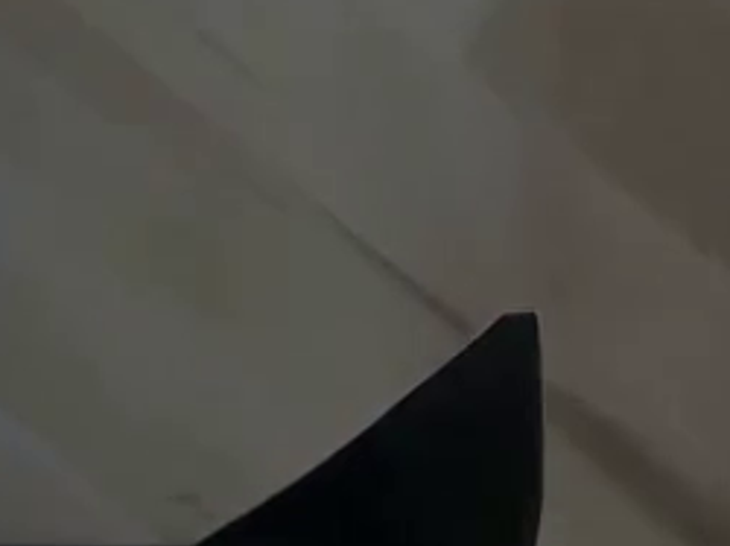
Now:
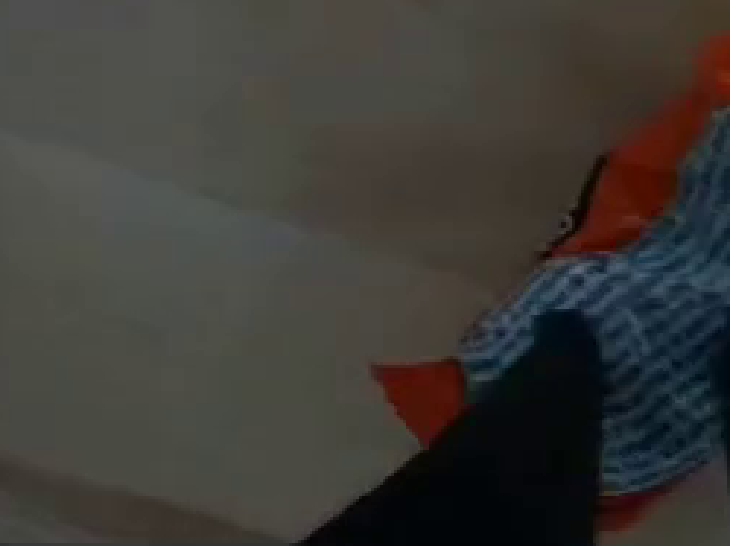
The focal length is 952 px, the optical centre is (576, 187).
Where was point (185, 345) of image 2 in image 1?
[661, 311]
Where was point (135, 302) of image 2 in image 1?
[643, 276]
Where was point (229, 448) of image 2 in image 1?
[660, 378]
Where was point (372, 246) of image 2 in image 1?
out of view
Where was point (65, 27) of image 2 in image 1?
[670, 111]
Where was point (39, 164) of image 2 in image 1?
[621, 179]
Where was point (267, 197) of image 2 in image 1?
out of view
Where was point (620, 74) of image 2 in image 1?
out of view
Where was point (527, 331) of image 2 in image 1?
on the gripper
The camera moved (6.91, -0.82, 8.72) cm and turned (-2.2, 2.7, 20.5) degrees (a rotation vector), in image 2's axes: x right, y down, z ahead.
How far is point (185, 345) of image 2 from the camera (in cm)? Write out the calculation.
Match in image 1: (661, 311)
Lens distortion: small
Corrected for the turn = (661, 311) rotated by (2.2, -2.7, -20.5) degrees = (648, 245)
Parallax in x = 648 - 185 = 463 px
Pixels from centre = 648 - 576 = 72 px
Depth = (focal length * move right - pixels from centre * move ahead) / parallax = (952 * 6.91 - 72 * 8.72) / 463 = (6578.32 - 627.84) / 463 = 5950.48 / 463 = 12.9 cm
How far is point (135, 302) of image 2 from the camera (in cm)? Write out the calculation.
Match in image 1: (643, 276)
Lens distortion: small
Corrected for the turn = (643, 276) rotated by (2.2, -2.7, -20.5) degrees = (619, 219)
Parallax in x = 619 - 135 = 484 px
Pixels from centre = 619 - 576 = 43 px
Depth = (focal length * move right - pixels from centre * move ahead) / parallax = (952 * 6.91 - 43 * 8.72) / 484 = (6578.32 - 374.96) / 484 = 6203.36 / 484 = 12.8 cm
